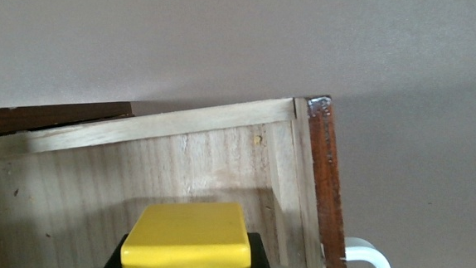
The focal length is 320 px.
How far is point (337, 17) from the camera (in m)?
0.285
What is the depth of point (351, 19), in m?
0.284
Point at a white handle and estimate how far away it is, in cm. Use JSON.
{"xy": [376, 266], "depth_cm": 16.6}
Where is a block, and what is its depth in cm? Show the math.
Position in the image: (186, 260)
Edges: (121, 265), (251, 265)
Size in pixels = 251 - 121 = 130 px
True size ~ 5.1 cm
Depth = focal length * true size / size in pixels = 320 * 5.1 / 130 = 12.6 cm
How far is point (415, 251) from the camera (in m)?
0.298
